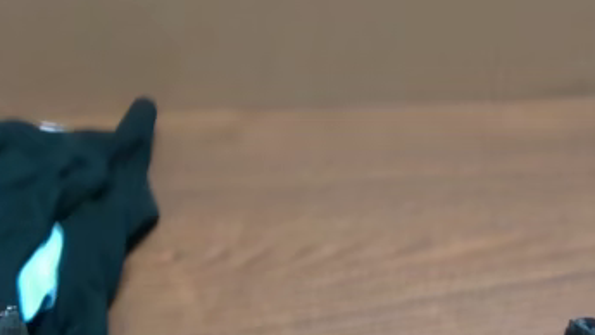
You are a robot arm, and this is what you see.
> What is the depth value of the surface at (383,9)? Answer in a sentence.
From the viewpoint of this photo, the surface at (383,9) is 57.5 centimetres away.
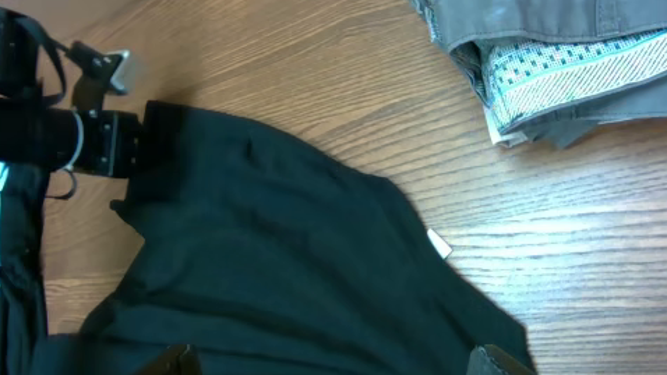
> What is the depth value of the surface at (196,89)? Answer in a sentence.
From the viewpoint of this photo, the surface at (196,89) is 54.8 centimetres away.
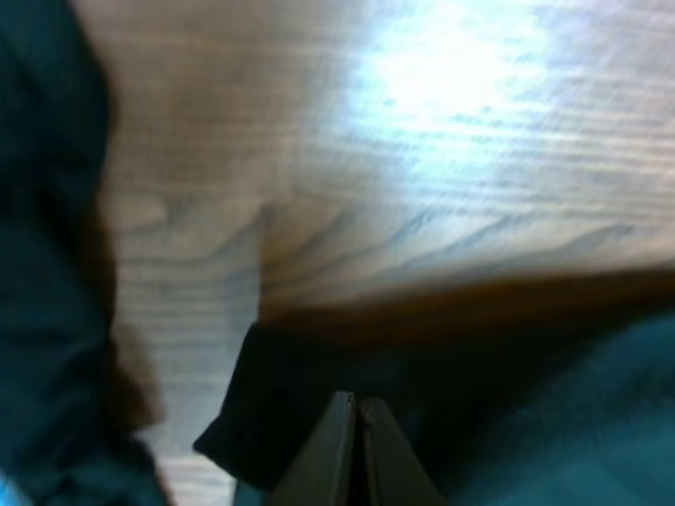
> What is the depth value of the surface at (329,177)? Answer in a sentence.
From the viewpoint of this photo, the surface at (329,177) is 17.3 centimetres away.
